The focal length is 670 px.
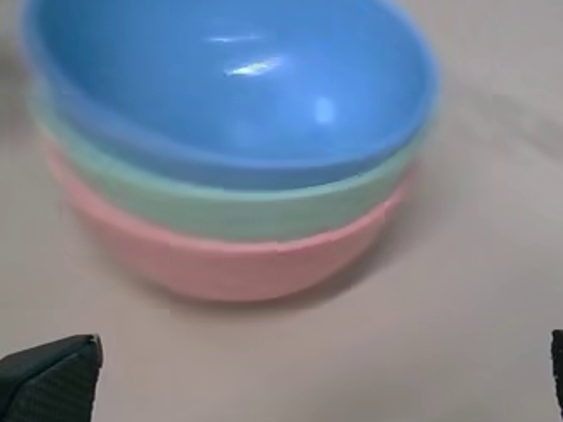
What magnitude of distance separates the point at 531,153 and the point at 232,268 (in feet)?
0.72

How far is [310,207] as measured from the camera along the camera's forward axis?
204 mm

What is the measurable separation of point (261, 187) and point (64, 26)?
0.10 meters

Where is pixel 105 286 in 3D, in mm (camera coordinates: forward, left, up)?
(253, 68, -29)

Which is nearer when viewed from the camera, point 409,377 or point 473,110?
point 409,377

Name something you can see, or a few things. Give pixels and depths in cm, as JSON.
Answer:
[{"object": "pink bowl", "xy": [229, 258], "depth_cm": 21.0}, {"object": "green bowl", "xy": [229, 199], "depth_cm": 19.5}]

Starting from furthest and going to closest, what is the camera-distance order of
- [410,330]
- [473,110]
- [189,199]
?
[473,110] > [410,330] > [189,199]

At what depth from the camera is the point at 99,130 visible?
0.642 feet

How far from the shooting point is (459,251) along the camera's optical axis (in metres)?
0.30

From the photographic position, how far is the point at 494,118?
0.39 meters

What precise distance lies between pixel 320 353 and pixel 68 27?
0.490 feet

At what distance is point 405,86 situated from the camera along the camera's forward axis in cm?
25.9

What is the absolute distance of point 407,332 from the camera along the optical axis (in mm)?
258

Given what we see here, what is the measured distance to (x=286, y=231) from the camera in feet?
0.68

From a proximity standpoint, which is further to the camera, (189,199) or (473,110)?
(473,110)

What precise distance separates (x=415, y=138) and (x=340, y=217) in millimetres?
39

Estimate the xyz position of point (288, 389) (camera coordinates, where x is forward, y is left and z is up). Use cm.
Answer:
(23.3, -0.2, -6.4)

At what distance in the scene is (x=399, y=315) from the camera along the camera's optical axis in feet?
0.87
